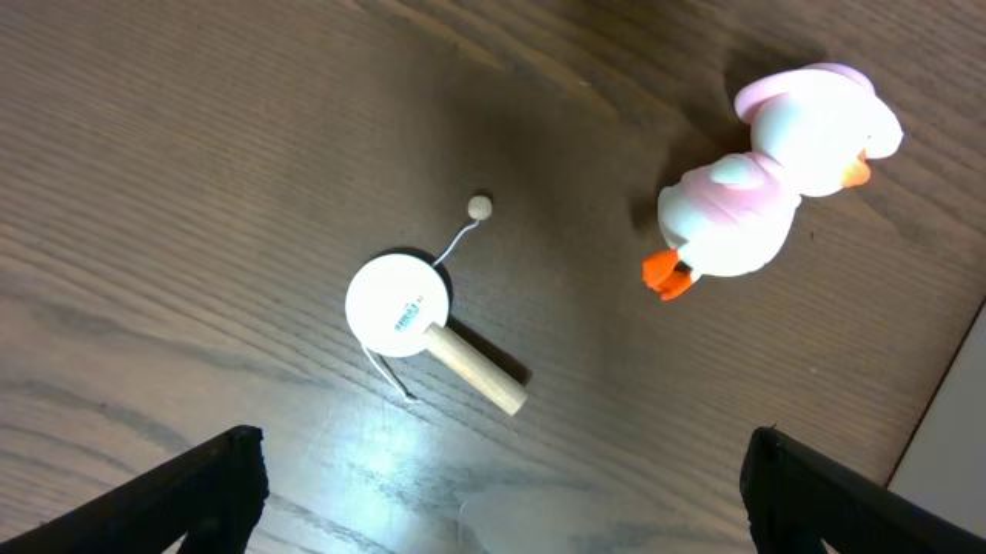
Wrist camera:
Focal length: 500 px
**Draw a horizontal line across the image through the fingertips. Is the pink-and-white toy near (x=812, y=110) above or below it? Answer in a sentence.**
In the image, the pink-and-white toy near (x=812, y=110) is above the fingertips.

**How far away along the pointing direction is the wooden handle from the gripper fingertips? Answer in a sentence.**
The approach-axis offset between the TCP and the wooden handle is 5.2 inches.

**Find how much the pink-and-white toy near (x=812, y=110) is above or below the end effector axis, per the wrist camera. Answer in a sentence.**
Viewed through the wrist-mounted camera, the pink-and-white toy is displaced vertically from the gripper's boresight by 1.7 inches up.

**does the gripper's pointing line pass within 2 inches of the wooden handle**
Nope.

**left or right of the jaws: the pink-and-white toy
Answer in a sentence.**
With the gripper as reference, the pink-and-white toy sits to the right.

